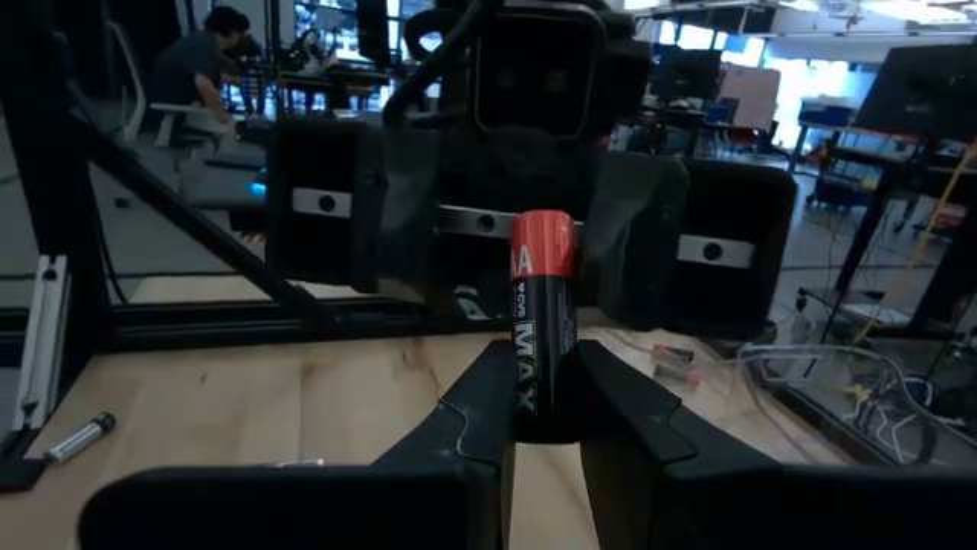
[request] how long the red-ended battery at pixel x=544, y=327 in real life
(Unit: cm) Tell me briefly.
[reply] About 4.8 cm, I think.
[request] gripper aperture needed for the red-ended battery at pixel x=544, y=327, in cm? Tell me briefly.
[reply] Best guess: 1.3 cm.
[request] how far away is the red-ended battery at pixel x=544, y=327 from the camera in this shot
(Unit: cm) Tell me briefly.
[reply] 10.0 cm, roughly.
